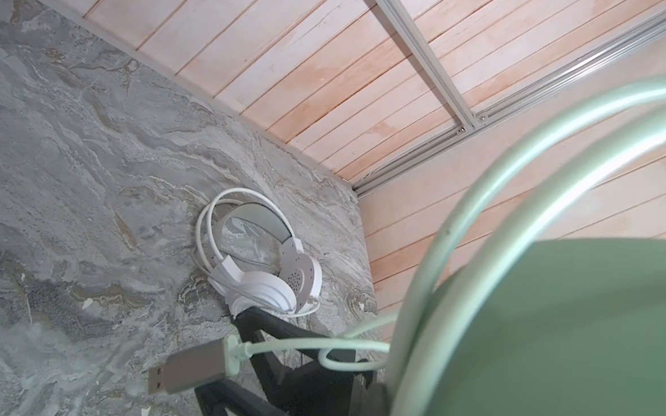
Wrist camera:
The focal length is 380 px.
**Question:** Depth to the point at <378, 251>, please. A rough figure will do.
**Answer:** About 1.06 metres from the camera.

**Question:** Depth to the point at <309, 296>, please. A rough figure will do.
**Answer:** About 0.63 metres from the camera.

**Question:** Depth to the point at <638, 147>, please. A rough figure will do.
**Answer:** About 0.06 metres from the camera.

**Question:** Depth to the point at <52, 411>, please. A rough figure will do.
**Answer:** About 0.42 metres from the camera.

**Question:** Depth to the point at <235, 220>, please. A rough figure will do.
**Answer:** About 0.70 metres from the camera.

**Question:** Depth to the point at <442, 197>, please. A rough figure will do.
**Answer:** About 0.98 metres from the camera.

